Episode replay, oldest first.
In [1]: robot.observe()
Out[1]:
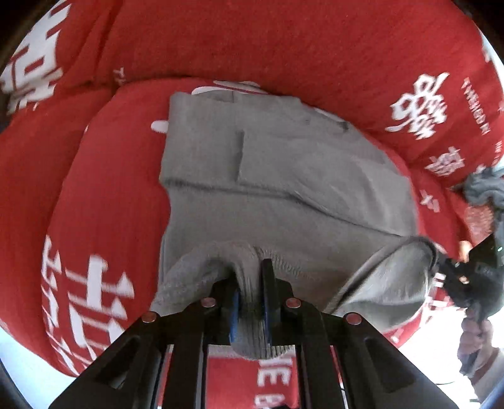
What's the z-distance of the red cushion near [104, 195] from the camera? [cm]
Around 17.7 cm.
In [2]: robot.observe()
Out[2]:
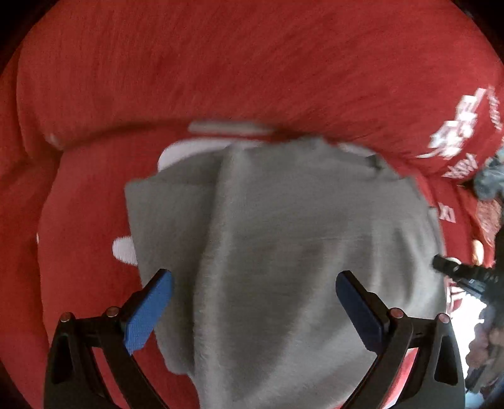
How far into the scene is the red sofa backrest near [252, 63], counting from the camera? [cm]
Around 10.7 cm.
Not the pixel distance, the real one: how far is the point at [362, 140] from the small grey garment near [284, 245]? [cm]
Somewhere around 18.3 cm.
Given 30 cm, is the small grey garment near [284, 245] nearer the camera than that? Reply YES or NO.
YES
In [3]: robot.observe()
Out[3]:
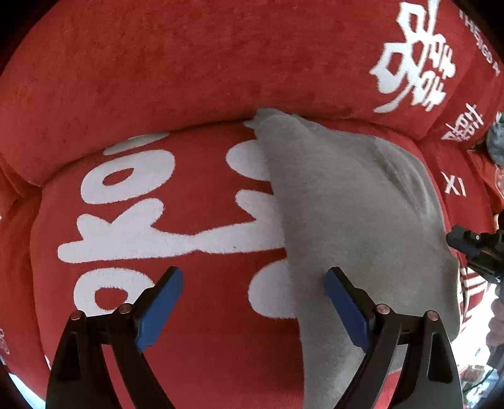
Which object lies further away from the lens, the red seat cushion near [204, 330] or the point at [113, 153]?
My answer is the point at [113, 153].
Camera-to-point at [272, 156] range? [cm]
18.0 cm or so.
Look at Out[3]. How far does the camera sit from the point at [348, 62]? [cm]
The camera is 13.0 cm from the point at [348, 62].
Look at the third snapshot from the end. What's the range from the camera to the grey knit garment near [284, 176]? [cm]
Somewhere near 22.4 cm.
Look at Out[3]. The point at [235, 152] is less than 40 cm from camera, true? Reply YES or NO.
YES
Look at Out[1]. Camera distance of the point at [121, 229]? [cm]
Looks like 17.1 cm.
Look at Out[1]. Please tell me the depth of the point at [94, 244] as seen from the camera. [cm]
Roughly 15.7 cm.
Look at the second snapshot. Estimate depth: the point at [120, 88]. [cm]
I'd estimate 10.0 cm.
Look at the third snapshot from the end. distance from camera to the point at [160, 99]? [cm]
Roughly 24.1 cm from the viewpoint.
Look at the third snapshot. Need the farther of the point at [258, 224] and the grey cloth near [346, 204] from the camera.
the point at [258, 224]
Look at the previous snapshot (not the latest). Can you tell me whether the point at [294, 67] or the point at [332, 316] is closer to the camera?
That's the point at [294, 67].
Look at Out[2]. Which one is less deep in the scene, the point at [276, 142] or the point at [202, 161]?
Pretty sure it's the point at [202, 161].
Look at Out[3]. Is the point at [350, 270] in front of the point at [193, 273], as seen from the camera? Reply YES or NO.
YES
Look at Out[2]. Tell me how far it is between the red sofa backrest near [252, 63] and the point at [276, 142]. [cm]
The distance is about 10.4 cm.
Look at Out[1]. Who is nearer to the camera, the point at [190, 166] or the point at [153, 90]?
The point at [190, 166] is closer.
